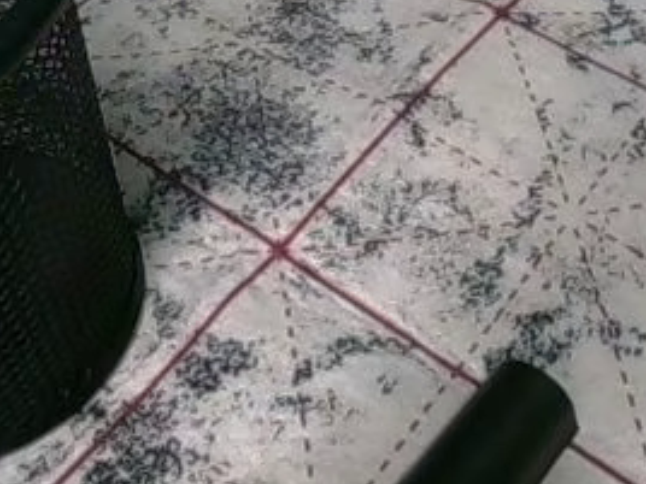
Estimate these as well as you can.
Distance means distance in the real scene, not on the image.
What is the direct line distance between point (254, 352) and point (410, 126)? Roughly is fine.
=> about 0.07 metres
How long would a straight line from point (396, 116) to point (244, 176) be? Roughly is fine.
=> about 0.04 metres
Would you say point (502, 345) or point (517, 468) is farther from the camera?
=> point (502, 345)
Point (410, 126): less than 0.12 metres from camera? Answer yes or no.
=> no
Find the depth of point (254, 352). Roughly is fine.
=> about 0.20 metres
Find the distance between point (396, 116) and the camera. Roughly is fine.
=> about 0.24 metres
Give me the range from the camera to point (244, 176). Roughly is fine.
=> about 0.23 metres
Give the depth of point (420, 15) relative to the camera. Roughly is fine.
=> about 0.26 metres
